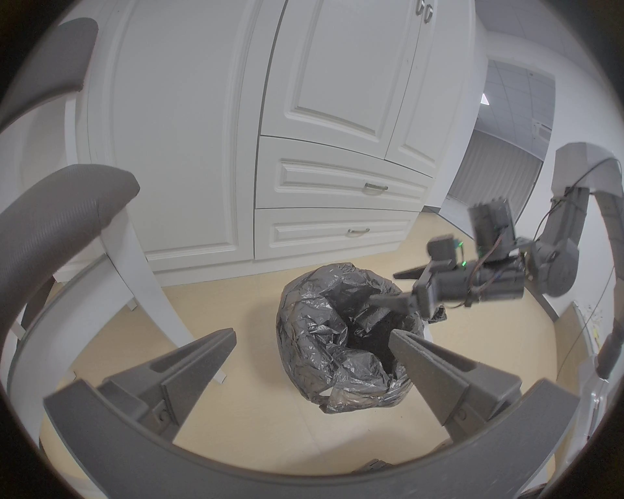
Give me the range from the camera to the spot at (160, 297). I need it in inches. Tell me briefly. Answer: Roughly 4.8 inches.
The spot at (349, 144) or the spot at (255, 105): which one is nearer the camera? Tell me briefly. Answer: The spot at (255, 105) is nearer.
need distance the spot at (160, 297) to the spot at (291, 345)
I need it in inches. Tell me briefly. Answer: Around 6.6 inches.
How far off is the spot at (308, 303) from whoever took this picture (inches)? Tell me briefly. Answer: Estimated at 9.9 inches.
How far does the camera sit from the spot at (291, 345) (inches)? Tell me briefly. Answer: Roughly 8.3 inches from the viewpoint.
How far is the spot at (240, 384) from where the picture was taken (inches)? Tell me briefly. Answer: Depth: 12.2 inches.
